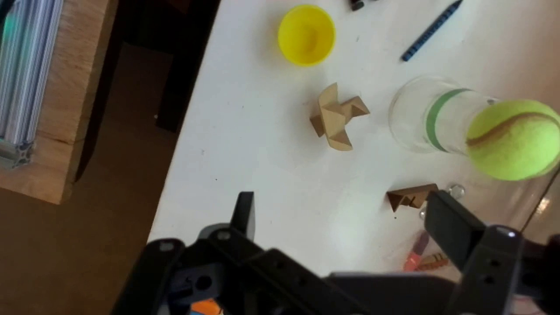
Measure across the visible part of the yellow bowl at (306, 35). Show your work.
Real span ≈ 5.9 cm
Opposite edges: (277, 35), (335, 35)
Span in pixels = 335 − 277 = 58 px
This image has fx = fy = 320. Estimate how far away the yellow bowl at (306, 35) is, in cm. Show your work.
Depth = focal length × real span / span in pixels = 320 × 5.9 / 58 = 32.6 cm
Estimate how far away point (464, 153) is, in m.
0.280
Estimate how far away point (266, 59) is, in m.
0.356
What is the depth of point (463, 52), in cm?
36.5
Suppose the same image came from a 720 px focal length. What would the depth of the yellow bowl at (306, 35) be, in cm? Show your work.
Depth = focal length × real span / span in pixels = 720 × 5.9 / 58 = 73.2 cm
